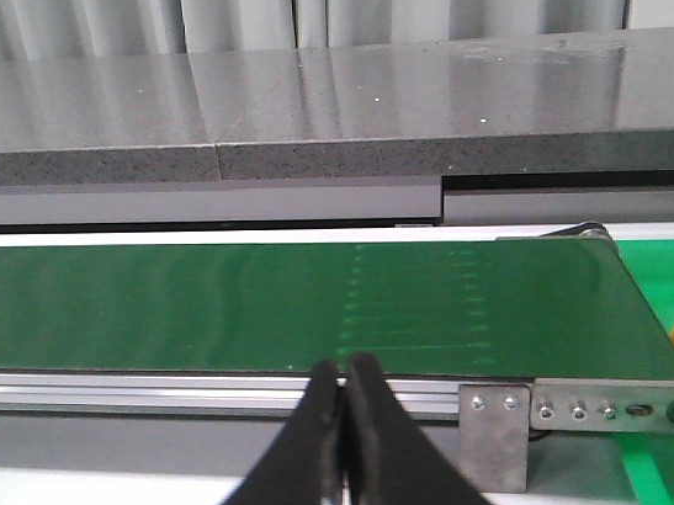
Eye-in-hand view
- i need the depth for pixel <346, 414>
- 0.093 m
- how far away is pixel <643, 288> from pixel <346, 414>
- 0.434 m
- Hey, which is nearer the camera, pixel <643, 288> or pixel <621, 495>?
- Pixel <621, 495>
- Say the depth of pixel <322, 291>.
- 0.376 m
